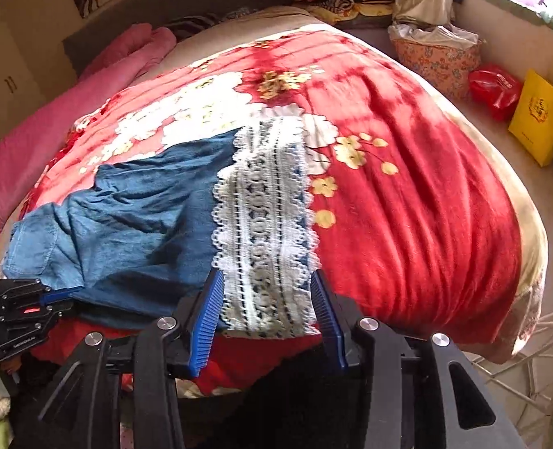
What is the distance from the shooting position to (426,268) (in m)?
0.171

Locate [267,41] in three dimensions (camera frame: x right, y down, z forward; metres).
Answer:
(-0.019, -0.509, 0.569)

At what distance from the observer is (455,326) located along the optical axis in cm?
17.7

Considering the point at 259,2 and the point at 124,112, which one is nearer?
the point at 124,112

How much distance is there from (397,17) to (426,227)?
5.313 feet

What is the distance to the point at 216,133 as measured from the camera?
313 mm

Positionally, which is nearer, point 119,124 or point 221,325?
point 221,325

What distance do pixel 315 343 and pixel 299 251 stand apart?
3.03 inches

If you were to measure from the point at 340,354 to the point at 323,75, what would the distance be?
1.294ft

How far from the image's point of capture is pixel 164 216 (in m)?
0.233

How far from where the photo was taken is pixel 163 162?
0.876ft

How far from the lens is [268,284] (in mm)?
164

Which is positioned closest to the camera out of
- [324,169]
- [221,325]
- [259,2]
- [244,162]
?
[221,325]

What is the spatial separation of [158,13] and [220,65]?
1675 millimetres

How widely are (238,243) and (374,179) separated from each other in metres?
0.134

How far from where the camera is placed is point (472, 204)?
6.94 inches

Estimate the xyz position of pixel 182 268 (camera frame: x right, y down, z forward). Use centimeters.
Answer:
(-7.3, 3.5, 18.5)

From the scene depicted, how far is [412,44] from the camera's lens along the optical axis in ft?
3.054

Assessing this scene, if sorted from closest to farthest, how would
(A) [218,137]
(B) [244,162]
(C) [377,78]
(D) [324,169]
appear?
(B) [244,162] → (D) [324,169] → (A) [218,137] → (C) [377,78]

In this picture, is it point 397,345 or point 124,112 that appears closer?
point 397,345

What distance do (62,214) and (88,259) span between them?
0.120m

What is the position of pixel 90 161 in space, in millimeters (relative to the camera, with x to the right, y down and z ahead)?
(-379, -126, 399)

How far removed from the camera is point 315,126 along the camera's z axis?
0.273m
